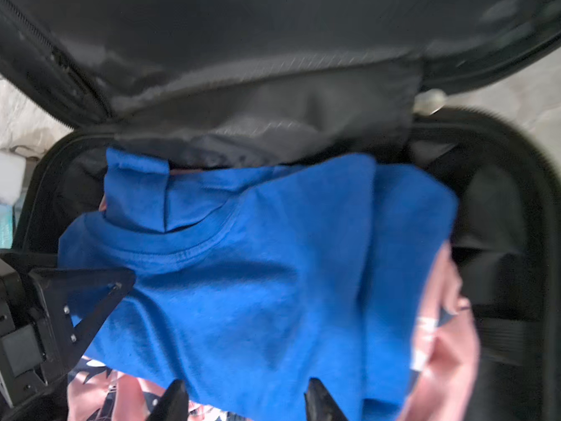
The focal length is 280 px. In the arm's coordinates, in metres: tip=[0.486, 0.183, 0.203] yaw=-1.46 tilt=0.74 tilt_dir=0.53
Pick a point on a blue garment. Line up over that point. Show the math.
Blue garment: at (280, 261)
Spot straight below the gripper: (283, 349)
Offset right in the image ≈ -0.003 m
Offset up in the image ≈ 0.050 m
Image right, in the arm's axes = (cos(yaw), sin(yaw)) = (cos(-1.46), sin(-1.46)) = (0.111, -0.994)
Image up, in the arm's axes = (-sin(yaw), cos(yaw)) = (0.994, 0.111)
Move = offset right × image right + offset up × image up = -0.003 × (0.111, -0.994) + 0.050 × (0.994, 0.111) = (0.049, 0.009) m
Goal = tip + move = (0.486, 0.183) + (0.049, 0.009) = (0.535, 0.192) m
Distance to move = √(0.049² + 0.009²) = 0.050 m
Already lined up (within 0.02 m)? 0.050 ≥ 0.02, so no
